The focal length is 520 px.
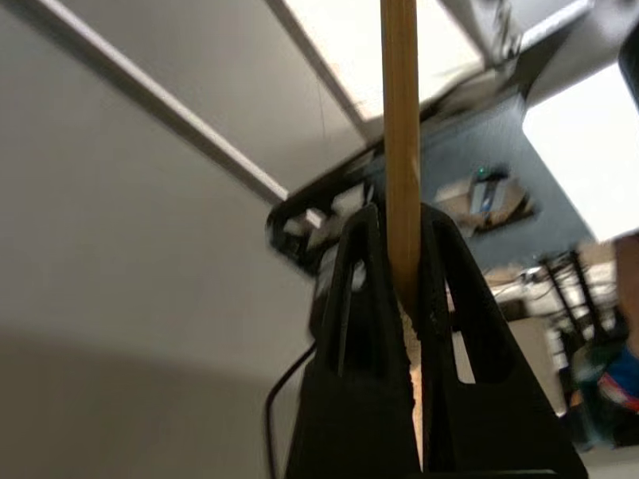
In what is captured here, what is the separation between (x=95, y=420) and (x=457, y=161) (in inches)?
10.72

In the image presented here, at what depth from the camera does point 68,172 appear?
0.364m

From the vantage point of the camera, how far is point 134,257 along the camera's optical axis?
39.5 centimetres

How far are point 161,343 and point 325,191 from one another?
16.7 centimetres

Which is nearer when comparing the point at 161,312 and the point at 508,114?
the point at 508,114

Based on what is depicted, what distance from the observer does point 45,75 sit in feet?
1.221

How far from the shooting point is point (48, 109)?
365mm

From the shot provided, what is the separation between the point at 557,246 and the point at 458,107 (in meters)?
0.131

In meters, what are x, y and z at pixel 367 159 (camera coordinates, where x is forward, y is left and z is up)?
(0.350, -0.032, 0.054)

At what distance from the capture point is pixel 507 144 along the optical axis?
11.70 inches

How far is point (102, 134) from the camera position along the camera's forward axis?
1.325 ft

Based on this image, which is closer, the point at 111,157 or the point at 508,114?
the point at 508,114

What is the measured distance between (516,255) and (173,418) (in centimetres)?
27.7

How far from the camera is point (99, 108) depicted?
411 mm

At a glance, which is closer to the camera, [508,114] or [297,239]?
[508,114]

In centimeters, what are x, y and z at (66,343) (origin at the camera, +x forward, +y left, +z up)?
(32.1, 15.2, -6.3)

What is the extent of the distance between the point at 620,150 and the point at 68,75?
376 millimetres

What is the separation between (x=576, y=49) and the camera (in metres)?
0.258

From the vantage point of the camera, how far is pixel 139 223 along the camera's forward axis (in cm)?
41.1

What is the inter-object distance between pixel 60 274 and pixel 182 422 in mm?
139

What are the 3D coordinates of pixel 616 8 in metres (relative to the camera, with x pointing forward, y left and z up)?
(0.252, -0.150, 0.117)
